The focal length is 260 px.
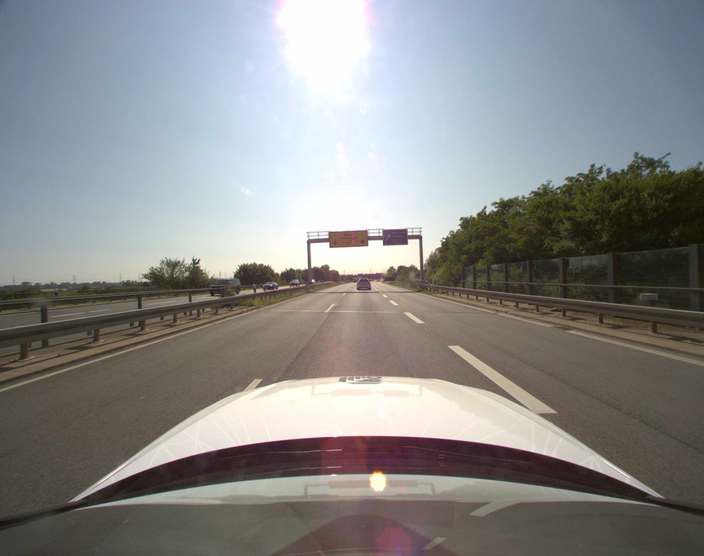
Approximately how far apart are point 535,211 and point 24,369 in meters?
30.6

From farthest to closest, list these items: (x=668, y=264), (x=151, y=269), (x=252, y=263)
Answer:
(x=252, y=263) → (x=151, y=269) → (x=668, y=264)

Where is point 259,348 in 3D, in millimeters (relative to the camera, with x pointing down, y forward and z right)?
(1578, 5875, -2178)

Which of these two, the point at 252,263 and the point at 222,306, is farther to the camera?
the point at 252,263

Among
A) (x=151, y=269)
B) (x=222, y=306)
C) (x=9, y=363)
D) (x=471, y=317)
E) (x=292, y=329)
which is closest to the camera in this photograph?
(x=9, y=363)

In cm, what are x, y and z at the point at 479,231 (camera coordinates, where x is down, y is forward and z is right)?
(-586, 3528, 1637)

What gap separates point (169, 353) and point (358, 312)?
289 inches

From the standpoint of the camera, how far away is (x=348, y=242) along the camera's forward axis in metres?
35.5

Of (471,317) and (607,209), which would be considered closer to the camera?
(471,317)

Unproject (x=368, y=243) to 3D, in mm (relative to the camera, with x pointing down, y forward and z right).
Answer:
(-4337, 35231, 1570)

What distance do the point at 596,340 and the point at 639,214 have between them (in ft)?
52.5

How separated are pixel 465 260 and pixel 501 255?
407 inches

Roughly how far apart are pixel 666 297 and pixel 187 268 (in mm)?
46884

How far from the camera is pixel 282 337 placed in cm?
688

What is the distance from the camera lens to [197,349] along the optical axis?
5.81 metres

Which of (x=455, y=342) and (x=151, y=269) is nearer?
(x=455, y=342)

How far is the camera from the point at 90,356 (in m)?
5.26

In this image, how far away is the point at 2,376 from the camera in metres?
4.10

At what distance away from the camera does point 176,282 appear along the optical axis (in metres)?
35.3

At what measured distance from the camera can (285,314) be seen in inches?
447

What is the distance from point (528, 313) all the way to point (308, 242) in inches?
1166

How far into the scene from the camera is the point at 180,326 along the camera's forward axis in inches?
333

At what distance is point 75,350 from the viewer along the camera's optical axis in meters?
5.54
